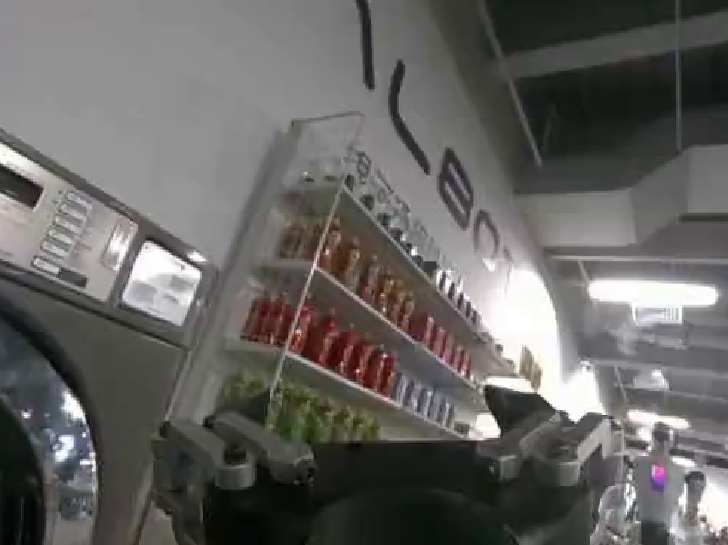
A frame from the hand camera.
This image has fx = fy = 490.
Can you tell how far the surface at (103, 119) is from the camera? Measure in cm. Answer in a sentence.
The surface at (103, 119) has a depth from the camera of 150.2 cm.
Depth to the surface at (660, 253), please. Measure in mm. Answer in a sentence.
From the viewpoint of this photo, the surface at (660, 253) is 5526 mm away.
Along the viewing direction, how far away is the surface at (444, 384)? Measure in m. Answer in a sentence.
Measured from the camera, the surface at (444, 384) is 3.067 m away.
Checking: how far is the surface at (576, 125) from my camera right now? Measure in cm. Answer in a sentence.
The estimated depth of the surface at (576, 125) from the camera is 504.1 cm.
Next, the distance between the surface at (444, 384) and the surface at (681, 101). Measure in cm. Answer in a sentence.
In the real scene, the surface at (444, 384) and the surface at (681, 101) are separated by 338.9 cm, point to point.
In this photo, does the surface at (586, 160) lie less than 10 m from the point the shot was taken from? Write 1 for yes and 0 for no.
1
